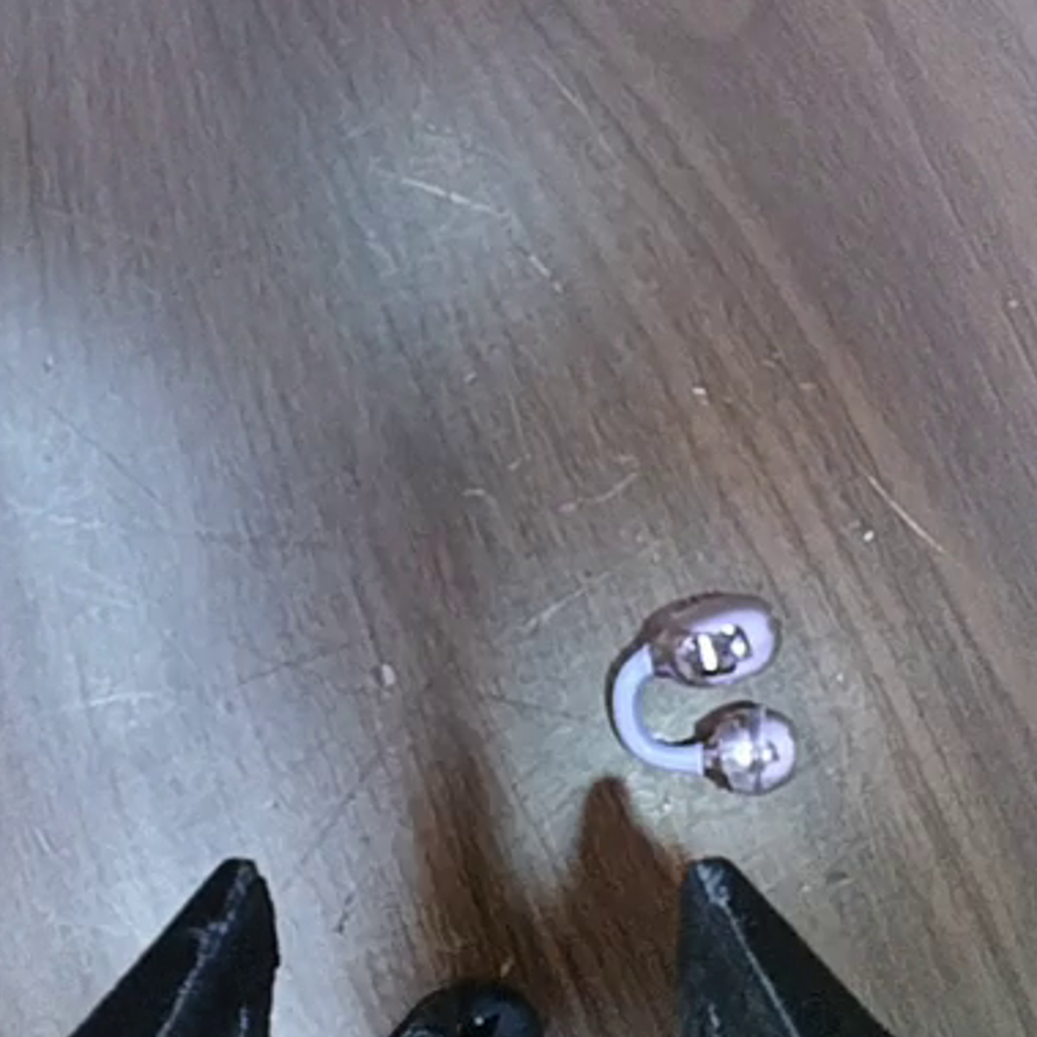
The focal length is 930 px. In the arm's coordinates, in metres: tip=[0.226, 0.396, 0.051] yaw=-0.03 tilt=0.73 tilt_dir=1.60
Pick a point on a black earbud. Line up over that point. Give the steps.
Black earbud: pixel (482, 1027)
Going straight down, the gripper lands at: (487, 858)
Offset right in the picture ≈ 0.000 m
Offset up in the picture ≈ -0.024 m
Picture right, in the arm's axes = (cos(yaw), sin(yaw)) = (cos(-0.03), sin(-0.03)) = (1.000, -0.030)
Picture up, in the arm's axes = (-sin(yaw), cos(yaw)) = (0.030, 1.000)
Move = offset right × picture right + offset up × picture up = 0.000 × (1.000, -0.030) + (-0.024) × (0.030, 1.000) = (-0.001, -0.024) m
Target = tip + move = (0.226, 0.396) + (-0.001, -0.024) = (0.225, 0.372) m
Length of the move = √((-0.001)² + (-0.024)²) = 0.024 m
Lined up before moving (within 0.02 m)? 0.024 ≥ 0.02, so no
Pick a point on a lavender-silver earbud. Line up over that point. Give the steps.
Lavender-silver earbud: pixel (751, 751)
Going straight down, the gripper lands at: (487, 858)
Offset right in the picture ≈ 0.041 m
Offset up in the picture ≈ 0.015 m
Picture right, in the arm's axes = (cos(yaw), sin(yaw)) = (cos(-0.03), sin(-0.03)) = (1.000, -0.030)
Picture up, in the arm's axes = (-sin(yaw), cos(yaw)) = (0.030, 1.000)
Move = offset right × picture right + offset up × picture up = 0.041 × (1.000, -0.030) + 0.015 × (0.030, 1.000) = (0.041, 0.014) m
Target = tip + move = (0.226, 0.396) + (0.041, 0.014) = (0.267, 0.410) m
Length of the move = √(0.041² + 0.014²) = 0.043 m
Lined up before moving (within 0.02 m)? 0.043 ≥ 0.02, so no
